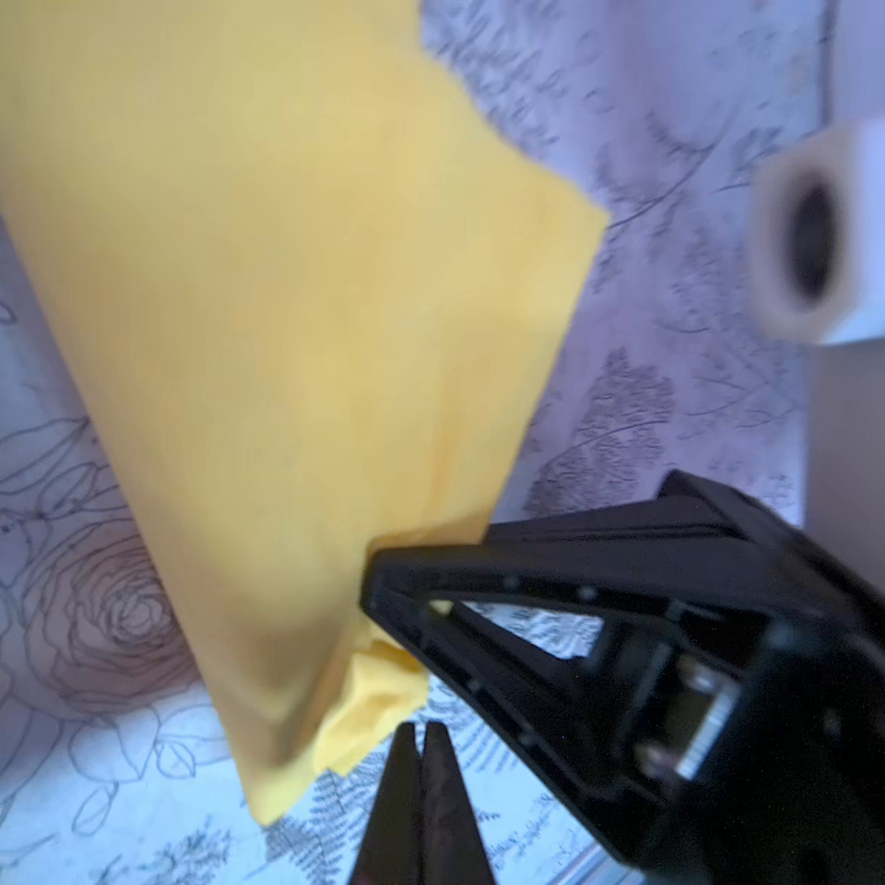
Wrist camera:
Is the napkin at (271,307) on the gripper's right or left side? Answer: left
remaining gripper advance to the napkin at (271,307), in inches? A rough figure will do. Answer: 1
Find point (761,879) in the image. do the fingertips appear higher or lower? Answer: higher
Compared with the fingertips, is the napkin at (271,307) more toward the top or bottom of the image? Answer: top
